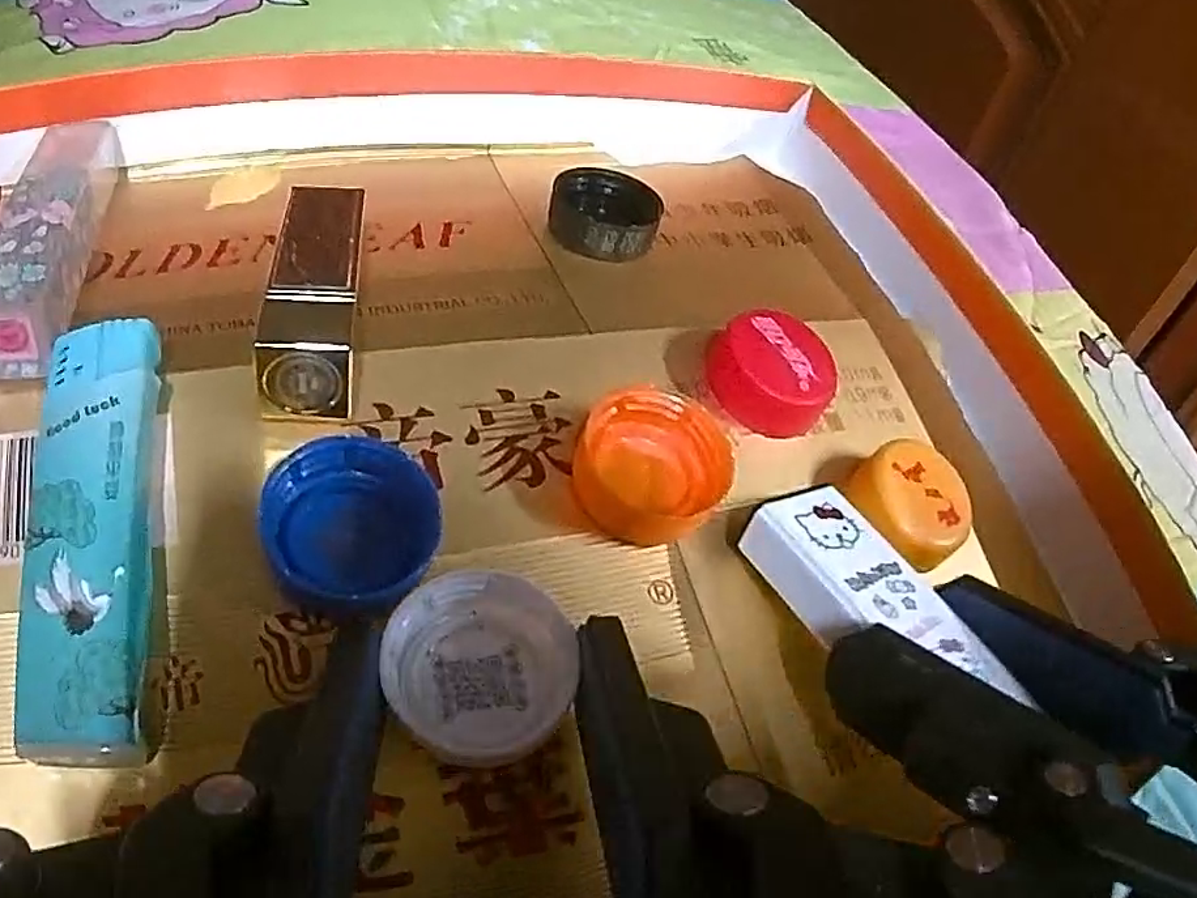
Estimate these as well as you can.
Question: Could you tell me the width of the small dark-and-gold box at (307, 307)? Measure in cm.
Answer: approx. 1.8 cm

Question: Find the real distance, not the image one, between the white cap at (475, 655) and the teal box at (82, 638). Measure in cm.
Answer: approx. 6.2 cm

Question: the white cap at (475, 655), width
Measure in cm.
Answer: approx. 3.1 cm

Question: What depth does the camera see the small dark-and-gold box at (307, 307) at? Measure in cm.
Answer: approx. 14.7 cm

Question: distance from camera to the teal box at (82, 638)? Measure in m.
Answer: approx. 0.110 m

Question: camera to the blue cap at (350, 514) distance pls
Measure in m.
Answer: approx. 0.137 m

